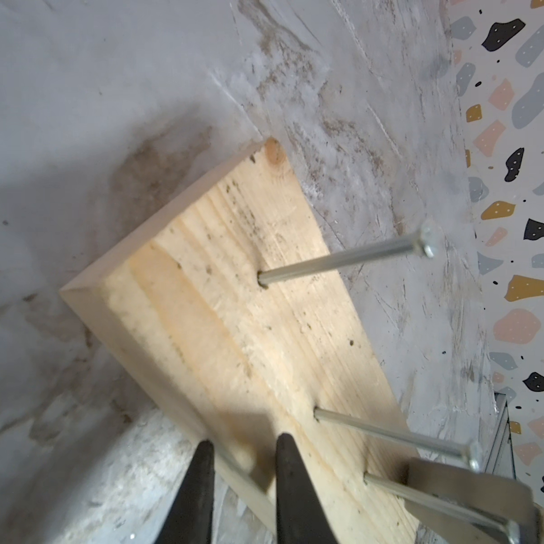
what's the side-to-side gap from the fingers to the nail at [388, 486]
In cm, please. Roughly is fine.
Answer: right 7
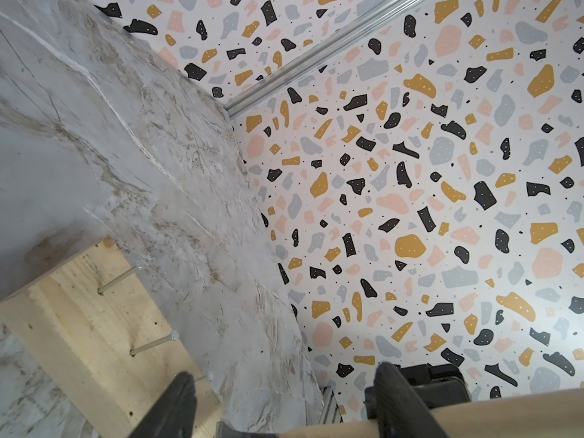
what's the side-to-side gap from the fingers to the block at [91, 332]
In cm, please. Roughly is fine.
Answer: left 13
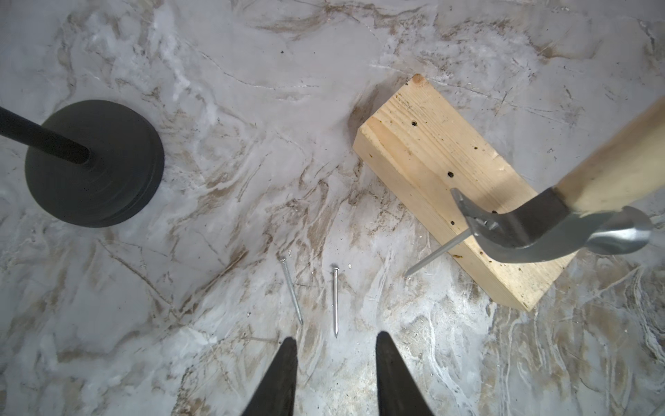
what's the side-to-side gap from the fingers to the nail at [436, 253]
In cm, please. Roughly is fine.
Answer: right 9
